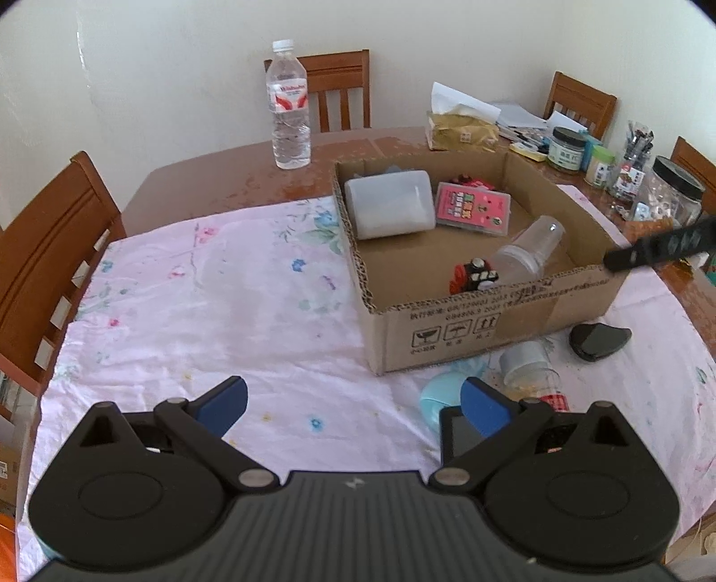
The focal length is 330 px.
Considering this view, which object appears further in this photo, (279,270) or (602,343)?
(279,270)

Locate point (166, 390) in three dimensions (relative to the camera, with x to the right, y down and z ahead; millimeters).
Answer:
(-157, 75, 240)

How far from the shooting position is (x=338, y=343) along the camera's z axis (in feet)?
0.902

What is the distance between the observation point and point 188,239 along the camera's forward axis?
38.3 cm

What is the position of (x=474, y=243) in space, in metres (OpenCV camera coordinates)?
(0.127, -0.061, 0.336)

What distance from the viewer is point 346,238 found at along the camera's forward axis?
264mm

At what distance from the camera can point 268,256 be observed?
0.355 metres

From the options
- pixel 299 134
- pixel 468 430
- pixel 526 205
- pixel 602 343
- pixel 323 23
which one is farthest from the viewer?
pixel 323 23

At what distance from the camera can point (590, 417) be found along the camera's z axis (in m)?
0.073

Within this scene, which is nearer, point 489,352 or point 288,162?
point 489,352

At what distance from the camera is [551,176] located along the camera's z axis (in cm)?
49.9

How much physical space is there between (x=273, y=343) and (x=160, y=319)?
0.128 metres

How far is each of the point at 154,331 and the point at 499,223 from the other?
379 millimetres

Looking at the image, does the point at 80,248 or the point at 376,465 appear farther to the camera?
the point at 80,248

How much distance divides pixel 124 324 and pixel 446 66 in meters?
1.405

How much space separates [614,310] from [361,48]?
3.983 ft

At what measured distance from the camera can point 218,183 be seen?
19.82 inches

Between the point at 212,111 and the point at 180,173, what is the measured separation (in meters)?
0.703

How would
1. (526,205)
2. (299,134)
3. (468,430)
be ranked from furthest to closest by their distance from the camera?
(299,134), (526,205), (468,430)

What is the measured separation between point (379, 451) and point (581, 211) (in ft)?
0.987

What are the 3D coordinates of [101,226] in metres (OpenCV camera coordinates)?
(-0.447, -0.132, 0.454)

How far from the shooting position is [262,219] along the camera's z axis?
0.402m

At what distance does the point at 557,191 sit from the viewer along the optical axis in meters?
0.311
